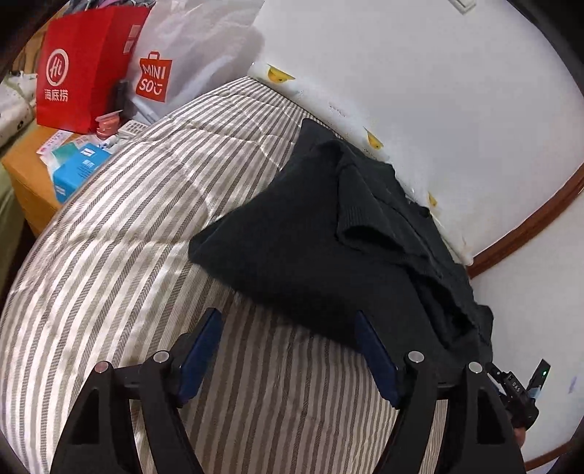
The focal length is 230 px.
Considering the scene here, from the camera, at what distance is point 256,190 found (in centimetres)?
19.0

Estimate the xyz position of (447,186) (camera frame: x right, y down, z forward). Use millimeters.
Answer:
(453, -191, 505)

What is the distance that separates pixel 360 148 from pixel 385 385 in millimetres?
459

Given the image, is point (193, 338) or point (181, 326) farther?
point (181, 326)

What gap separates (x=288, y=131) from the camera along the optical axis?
29.0 cm

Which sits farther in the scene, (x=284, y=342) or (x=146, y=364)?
(x=284, y=342)

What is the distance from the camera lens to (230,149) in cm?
19.9

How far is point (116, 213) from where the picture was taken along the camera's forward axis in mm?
108

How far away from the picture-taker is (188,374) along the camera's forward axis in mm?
66

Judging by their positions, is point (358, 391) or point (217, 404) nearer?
point (217, 404)

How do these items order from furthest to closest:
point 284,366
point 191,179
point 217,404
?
1. point 191,179
2. point 284,366
3. point 217,404

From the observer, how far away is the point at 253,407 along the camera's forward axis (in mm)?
102

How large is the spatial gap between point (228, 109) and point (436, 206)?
570 millimetres

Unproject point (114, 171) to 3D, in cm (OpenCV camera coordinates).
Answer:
(-12.5, -5.9, 11.7)

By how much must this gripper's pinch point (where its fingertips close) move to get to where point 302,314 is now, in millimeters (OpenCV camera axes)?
(9, 3, 4)

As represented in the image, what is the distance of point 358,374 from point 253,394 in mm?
89

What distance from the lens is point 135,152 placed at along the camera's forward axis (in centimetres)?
13.4

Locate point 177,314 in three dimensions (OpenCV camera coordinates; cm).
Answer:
(-5.9, 3.3, 10.6)

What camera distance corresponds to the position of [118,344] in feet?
0.262

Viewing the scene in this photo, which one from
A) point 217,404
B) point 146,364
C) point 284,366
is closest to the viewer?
point 146,364

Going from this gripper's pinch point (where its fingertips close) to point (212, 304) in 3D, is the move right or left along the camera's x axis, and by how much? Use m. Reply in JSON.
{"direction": "left", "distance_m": 0.043}

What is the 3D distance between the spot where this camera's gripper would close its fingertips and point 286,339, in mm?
21

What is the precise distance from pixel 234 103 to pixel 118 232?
245 millimetres

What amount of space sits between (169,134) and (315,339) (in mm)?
213

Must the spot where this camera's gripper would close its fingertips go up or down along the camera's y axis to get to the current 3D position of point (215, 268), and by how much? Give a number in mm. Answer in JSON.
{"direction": "up", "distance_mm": 26}

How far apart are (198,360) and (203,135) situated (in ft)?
0.652

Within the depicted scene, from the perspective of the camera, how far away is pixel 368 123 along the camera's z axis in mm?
427
